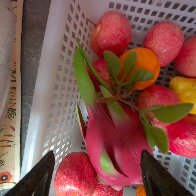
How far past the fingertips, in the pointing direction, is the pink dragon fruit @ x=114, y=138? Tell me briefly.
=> About 2.4 centimeters.
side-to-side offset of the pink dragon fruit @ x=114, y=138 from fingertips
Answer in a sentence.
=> I'd say 2.1 centimeters right.
